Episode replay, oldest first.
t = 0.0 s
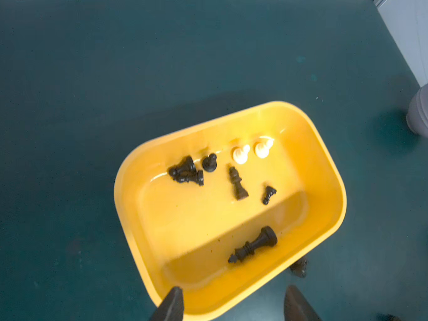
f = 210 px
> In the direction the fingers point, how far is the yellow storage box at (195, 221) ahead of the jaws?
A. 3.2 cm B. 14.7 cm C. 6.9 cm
B.
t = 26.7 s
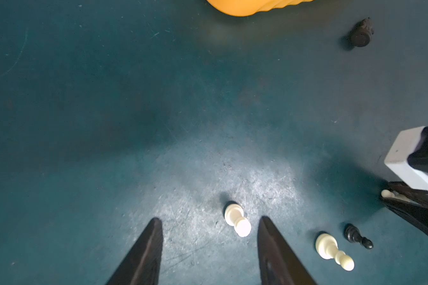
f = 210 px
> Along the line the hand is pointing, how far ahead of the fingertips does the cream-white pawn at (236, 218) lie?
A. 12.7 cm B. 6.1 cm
B.
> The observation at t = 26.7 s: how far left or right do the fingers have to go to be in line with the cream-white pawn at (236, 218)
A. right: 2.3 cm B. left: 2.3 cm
A.
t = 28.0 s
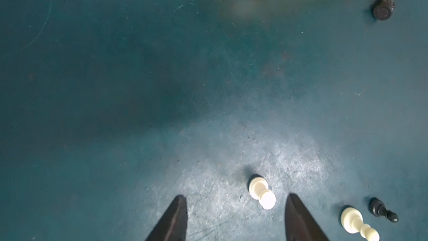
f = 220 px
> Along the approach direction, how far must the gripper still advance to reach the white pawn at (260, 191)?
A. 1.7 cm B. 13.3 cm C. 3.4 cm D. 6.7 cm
D.
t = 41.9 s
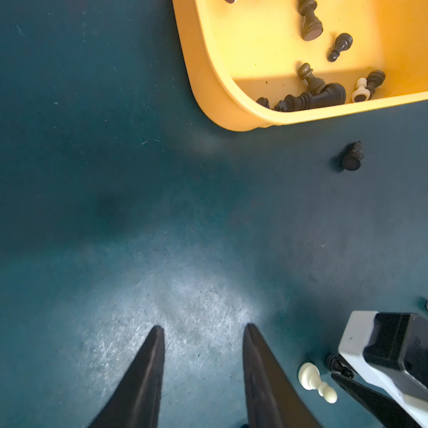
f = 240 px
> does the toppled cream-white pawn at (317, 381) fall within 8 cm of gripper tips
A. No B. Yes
A.
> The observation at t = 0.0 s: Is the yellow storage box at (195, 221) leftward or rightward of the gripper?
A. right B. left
B.
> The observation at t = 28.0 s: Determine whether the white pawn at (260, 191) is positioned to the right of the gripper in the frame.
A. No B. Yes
B.
